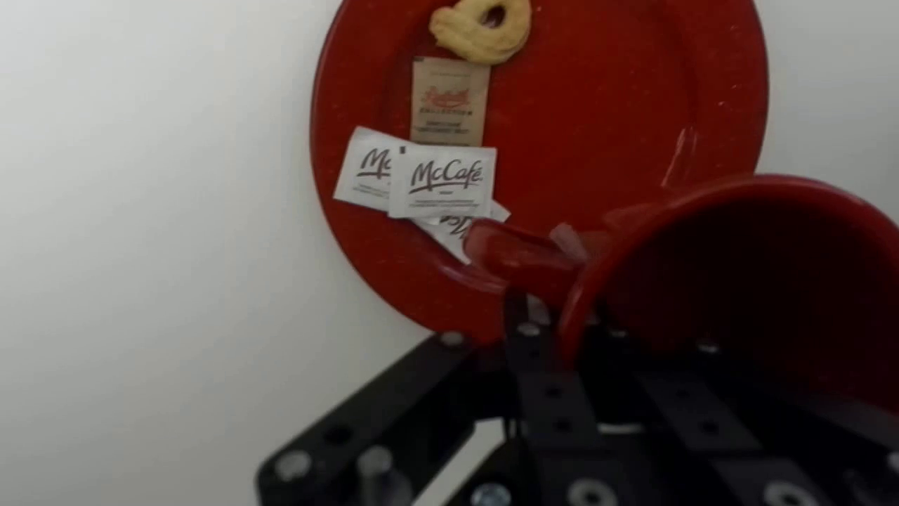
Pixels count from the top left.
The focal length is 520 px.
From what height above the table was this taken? 0.307 m.
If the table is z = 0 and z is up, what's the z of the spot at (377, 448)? 0.233 m.
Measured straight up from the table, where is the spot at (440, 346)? 0.200 m.
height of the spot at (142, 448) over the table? 0.000 m.
